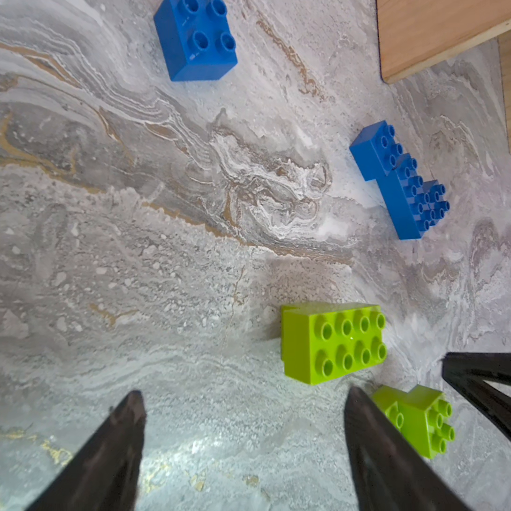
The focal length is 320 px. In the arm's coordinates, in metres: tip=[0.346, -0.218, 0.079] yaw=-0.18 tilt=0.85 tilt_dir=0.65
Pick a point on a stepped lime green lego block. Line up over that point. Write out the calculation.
Stepped lime green lego block: at (332, 343)
Spot straight below the gripper: (159, 354)
Offset right in the image: about 0.077 m
Offset up in the image: about 0.001 m
Image right, in the arm's axes = (cos(yaw), sin(yaw)) = (cos(-0.18), sin(-0.18)) = (0.984, -0.179)
Image up, in the arm's axes = (-sin(yaw), cos(yaw)) = (0.179, 0.984)
Move = offset right * image right + offset up * image up = 0.077 * (0.984, -0.179) + 0.001 * (0.179, 0.984) = (0.076, -0.013) m
Target = tip + move = (0.346, -0.218) + (0.076, -0.013) = (0.422, -0.231) m
Distance to move = sqrt(0.076^2 + (-0.013)^2) = 0.077 m
Lined up before moving (within 0.02 m)? 0.077 >= 0.02, so no
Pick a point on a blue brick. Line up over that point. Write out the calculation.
Blue brick: at (191, 17)
Spot straight below the gripper: (159, 354)
Offset right in the image: about 0.002 m
Offset up in the image: about 0.149 m
Image right, in the arm's axes = (cos(yaw), sin(yaw)) = (cos(-0.18), sin(-0.18)) = (0.984, -0.179)
Image up, in the arm's axes = (-sin(yaw), cos(yaw)) = (0.179, 0.984)
Move = offset right * image right + offset up * image up = 0.002 * (0.984, -0.179) + 0.149 * (0.179, 0.984) = (0.029, 0.146) m
Target = tip + move = (0.346, -0.218) + (0.029, 0.146) = (0.375, -0.072) m
Distance to move = sqrt(0.029^2 + 0.146^2) = 0.149 m
Lined up before moving (within 0.02 m)? 0.149 >= 0.02, so no
